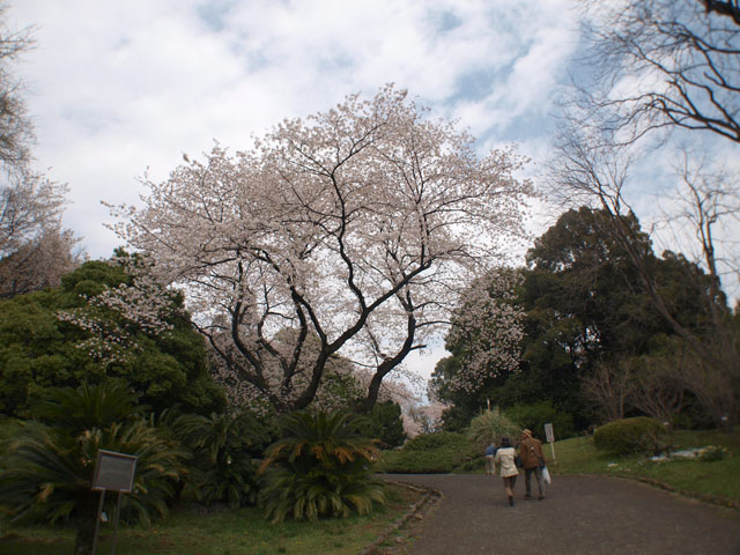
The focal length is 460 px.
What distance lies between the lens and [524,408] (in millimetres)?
24562

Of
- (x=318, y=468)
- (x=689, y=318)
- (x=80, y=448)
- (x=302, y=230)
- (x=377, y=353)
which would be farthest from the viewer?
(x=689, y=318)

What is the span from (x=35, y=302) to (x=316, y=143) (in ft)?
28.7

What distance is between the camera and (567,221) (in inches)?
1041

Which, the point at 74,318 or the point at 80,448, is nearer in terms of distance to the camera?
the point at 80,448

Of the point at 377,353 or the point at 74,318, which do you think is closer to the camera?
the point at 74,318

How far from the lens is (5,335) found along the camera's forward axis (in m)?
10.9

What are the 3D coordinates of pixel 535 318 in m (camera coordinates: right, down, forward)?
(9.21, 2.28, 25.50)

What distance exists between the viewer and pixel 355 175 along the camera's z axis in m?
10.6

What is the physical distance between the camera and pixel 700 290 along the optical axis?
8969 millimetres

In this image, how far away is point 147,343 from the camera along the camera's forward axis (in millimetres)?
11953

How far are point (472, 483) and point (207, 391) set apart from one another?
328 inches

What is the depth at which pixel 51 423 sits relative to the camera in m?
7.40

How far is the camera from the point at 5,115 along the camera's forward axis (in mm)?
10477

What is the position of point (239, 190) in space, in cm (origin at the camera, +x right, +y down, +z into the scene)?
(-313, -210, 1105)

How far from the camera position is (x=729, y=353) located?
8.24 meters

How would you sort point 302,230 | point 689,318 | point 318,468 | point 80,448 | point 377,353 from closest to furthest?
point 80,448, point 318,468, point 302,230, point 377,353, point 689,318

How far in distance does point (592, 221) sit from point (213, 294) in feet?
38.8

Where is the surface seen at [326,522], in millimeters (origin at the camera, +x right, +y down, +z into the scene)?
(-792, 4466, 8391)

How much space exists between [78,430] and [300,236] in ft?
19.4

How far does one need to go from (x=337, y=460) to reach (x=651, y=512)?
565 centimetres

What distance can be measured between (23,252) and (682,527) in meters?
25.7

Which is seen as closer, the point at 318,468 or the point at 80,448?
the point at 80,448
